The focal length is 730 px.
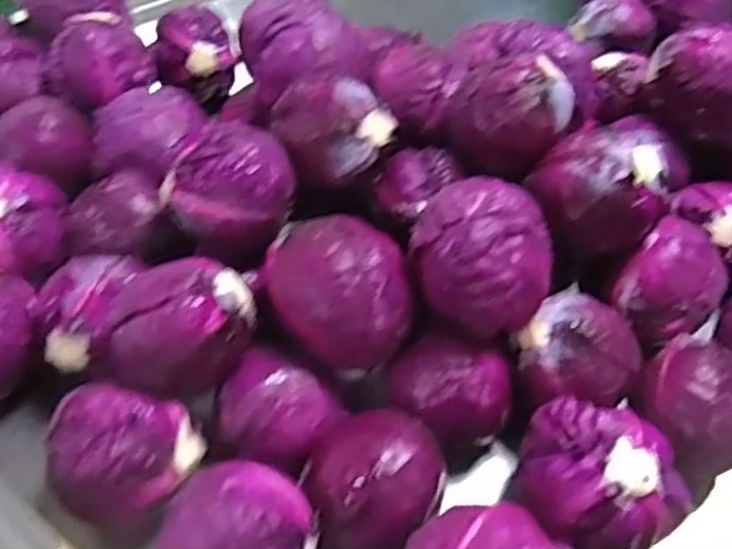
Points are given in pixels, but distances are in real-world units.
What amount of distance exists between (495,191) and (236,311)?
0.678 feet

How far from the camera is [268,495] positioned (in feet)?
1.559

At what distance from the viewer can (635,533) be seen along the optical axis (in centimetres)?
48.1

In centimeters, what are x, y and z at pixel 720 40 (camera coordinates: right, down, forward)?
(33.8, -22.3, 69.5)

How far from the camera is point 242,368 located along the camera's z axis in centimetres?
54.0

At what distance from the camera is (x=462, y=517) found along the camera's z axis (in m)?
0.473

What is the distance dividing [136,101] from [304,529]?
0.448 m

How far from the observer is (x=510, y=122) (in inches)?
22.95

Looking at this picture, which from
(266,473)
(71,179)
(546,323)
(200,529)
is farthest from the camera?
(71,179)

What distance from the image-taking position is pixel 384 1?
1.162 m

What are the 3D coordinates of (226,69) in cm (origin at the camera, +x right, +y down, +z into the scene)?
(-16.4, -24.1, 85.7)

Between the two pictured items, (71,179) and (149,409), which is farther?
(71,179)

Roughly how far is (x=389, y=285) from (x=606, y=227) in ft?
0.587

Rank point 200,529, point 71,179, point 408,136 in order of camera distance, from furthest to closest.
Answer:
point 71,179
point 408,136
point 200,529

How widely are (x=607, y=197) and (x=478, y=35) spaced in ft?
1.199

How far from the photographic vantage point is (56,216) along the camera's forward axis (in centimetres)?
65.5

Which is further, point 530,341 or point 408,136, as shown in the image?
point 408,136

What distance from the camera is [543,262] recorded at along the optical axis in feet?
1.751

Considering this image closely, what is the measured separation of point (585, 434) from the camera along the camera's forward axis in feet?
1.629

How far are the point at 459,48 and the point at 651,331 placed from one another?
1.359ft

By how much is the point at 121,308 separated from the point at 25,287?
0.154m

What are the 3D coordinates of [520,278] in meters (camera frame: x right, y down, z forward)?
(0.110, 0.003, 0.519)
